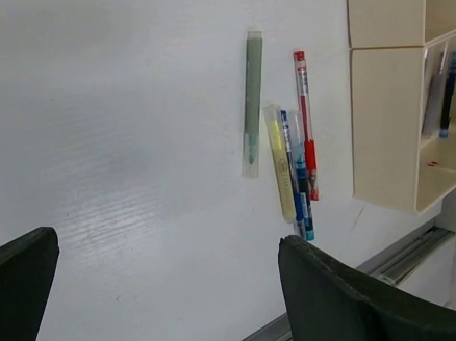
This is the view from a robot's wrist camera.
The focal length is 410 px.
How far from the tips of my gripper is the yellow pen at [278, 147]? Tell me briefly. Something like 24.1 cm.
What's the approach-axis offset to the red pen at [299, 55] from the fingertips? Tell me briefly. Estimated 23.9 cm.
The red pen at [299, 55] on the left side of the tool? Nope.
